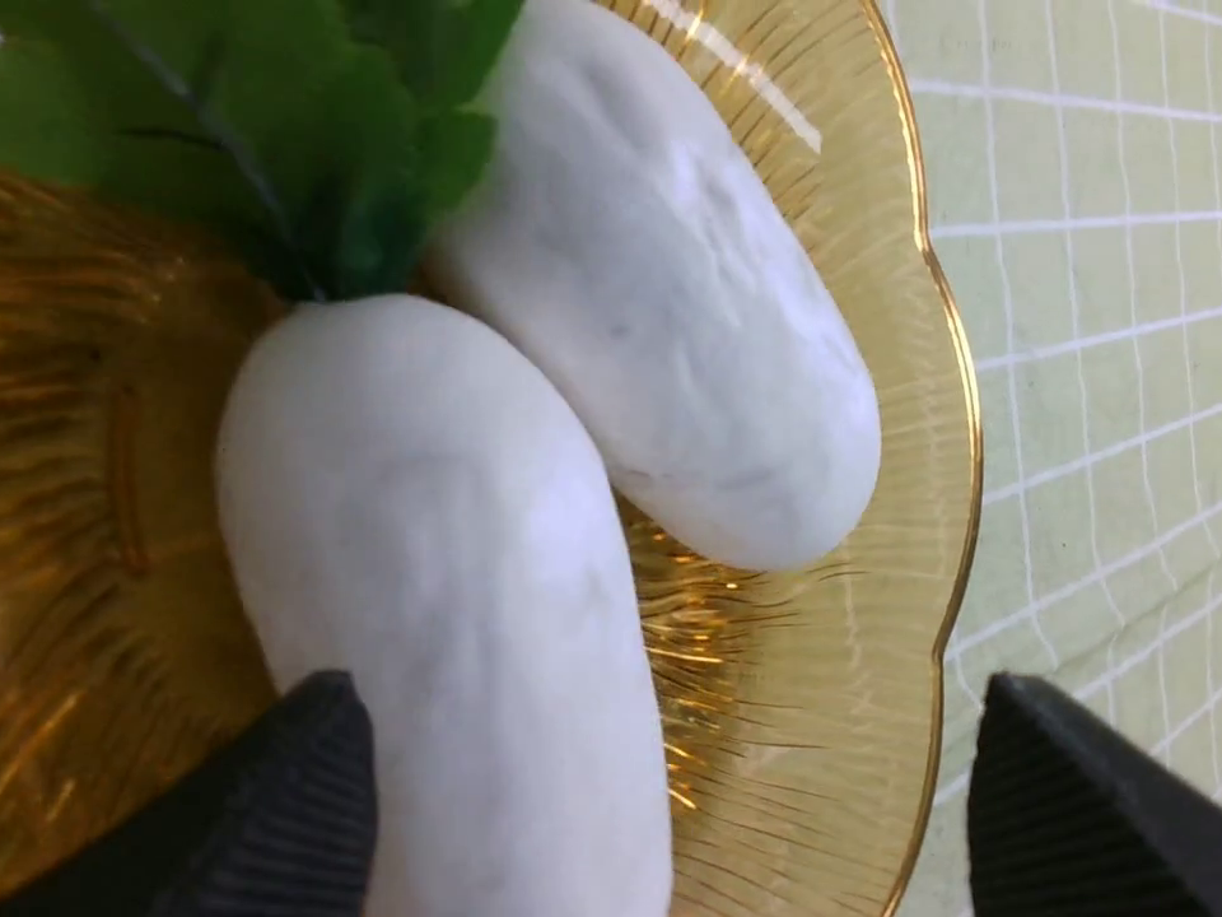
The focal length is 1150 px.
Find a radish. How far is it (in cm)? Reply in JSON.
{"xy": [421, 526], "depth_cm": 14.2}
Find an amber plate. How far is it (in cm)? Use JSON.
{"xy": [47, 326], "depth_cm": 15.5}
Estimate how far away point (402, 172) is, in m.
0.157
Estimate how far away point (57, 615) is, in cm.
15.6
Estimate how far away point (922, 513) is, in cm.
26.2
